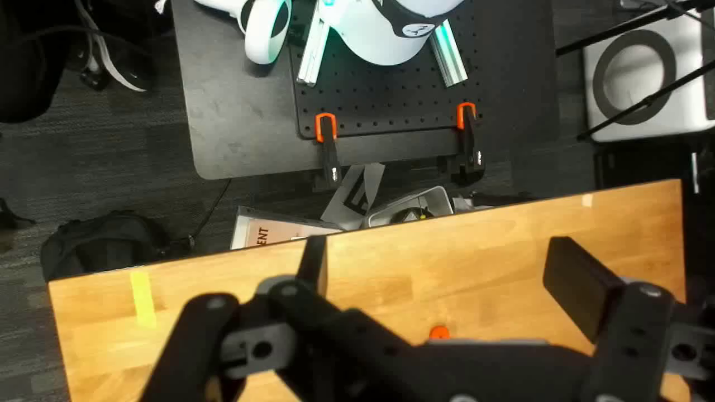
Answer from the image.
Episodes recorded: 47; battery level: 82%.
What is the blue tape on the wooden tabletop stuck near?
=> The tape is yellow, not blue; it's near the left end.
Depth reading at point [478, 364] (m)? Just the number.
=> 0.089
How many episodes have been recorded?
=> 47 episodes have been recorded.
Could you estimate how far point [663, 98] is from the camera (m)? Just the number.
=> 1.395
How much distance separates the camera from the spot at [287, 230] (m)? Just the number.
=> 1.063
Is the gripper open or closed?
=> It's open.
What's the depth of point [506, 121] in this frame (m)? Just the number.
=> 0.701
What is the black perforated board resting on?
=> The dark grey table.
